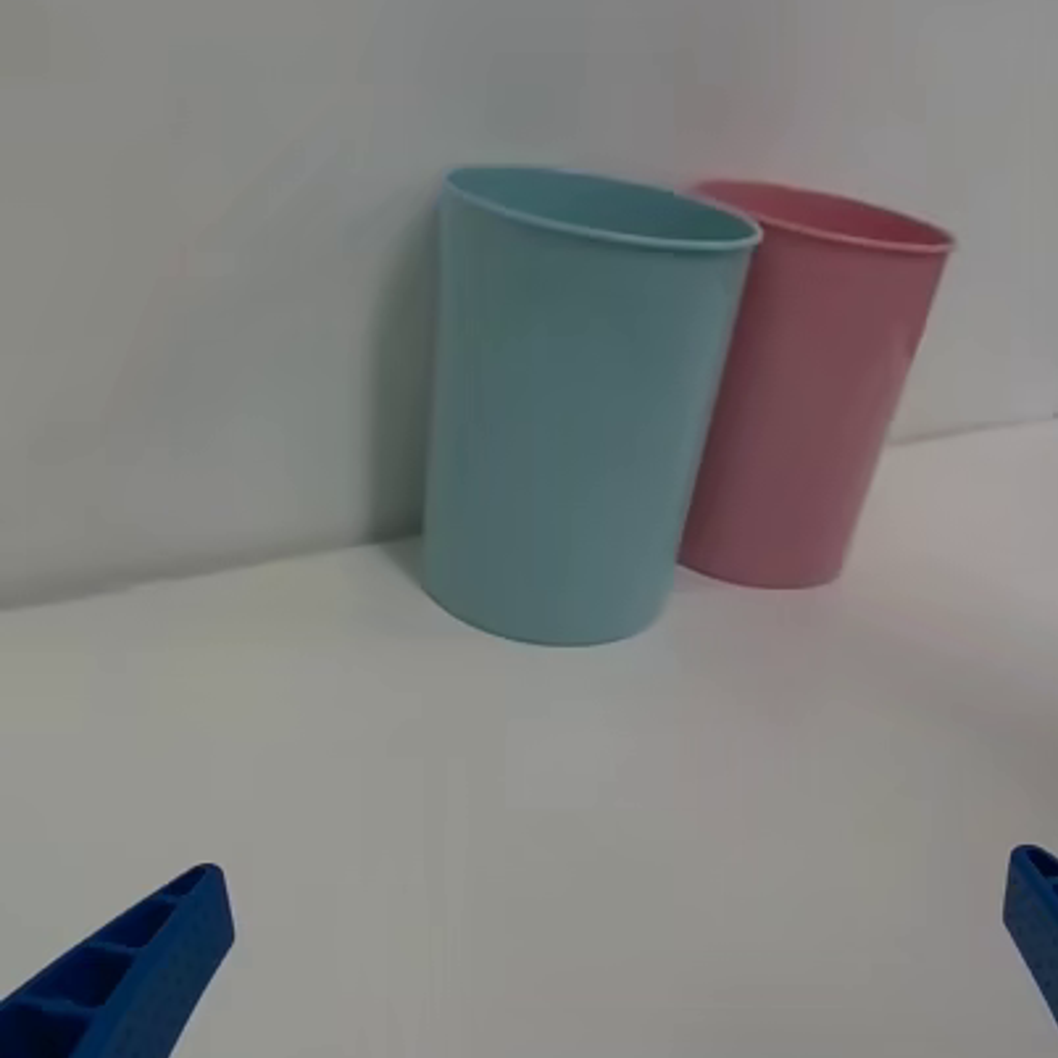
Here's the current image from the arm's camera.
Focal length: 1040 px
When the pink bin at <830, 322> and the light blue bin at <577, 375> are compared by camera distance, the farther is the pink bin.
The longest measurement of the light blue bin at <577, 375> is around eleven inches.
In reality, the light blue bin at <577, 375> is six inches wide.
